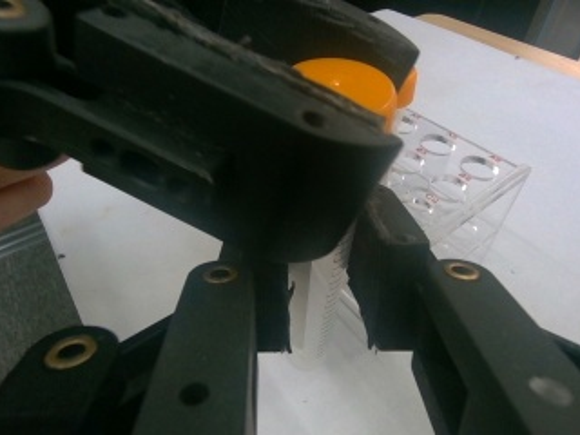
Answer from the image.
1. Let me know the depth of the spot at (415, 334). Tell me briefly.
Somewhere near 3.7 inches.
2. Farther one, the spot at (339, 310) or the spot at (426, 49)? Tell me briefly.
The spot at (426, 49) is deeper.
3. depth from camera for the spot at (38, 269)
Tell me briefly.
About 40.7 inches from the camera.
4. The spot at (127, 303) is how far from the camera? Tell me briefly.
8.4 inches, roughly.
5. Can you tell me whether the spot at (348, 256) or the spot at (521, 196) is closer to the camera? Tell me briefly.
Closer: the spot at (348, 256)
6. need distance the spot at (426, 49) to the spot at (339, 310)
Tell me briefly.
The distance is about 14.5 inches.
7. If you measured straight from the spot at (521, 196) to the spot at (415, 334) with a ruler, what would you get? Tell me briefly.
roughly 9.1 inches
